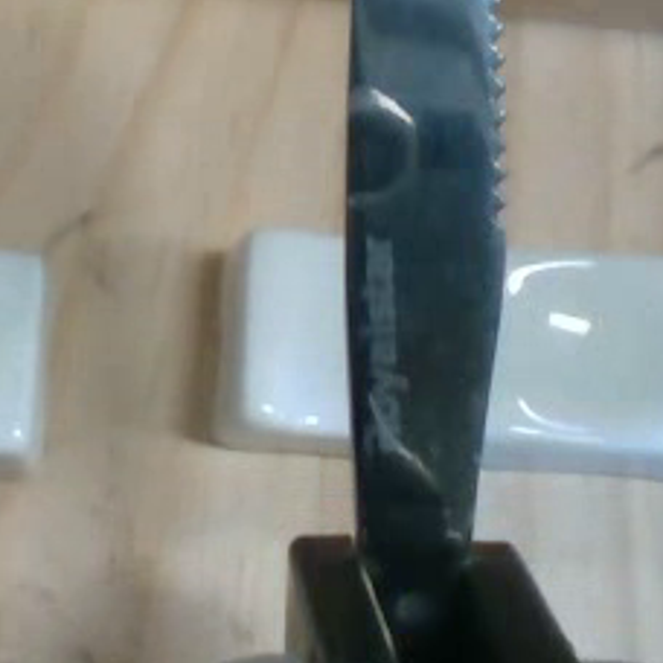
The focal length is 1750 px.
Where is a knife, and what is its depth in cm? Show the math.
Pixel: (426, 251)
Endpoints: (350, 139), (498, 139)
Apparent size = 498 - 350 = 148 px
True size ≈ 1.4 cm
Depth = focal length × true size / apparent size = 1750 × 1.4 / 148 = 16.6 cm
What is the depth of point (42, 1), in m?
0.29
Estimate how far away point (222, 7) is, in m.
0.29
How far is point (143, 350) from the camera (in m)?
0.28
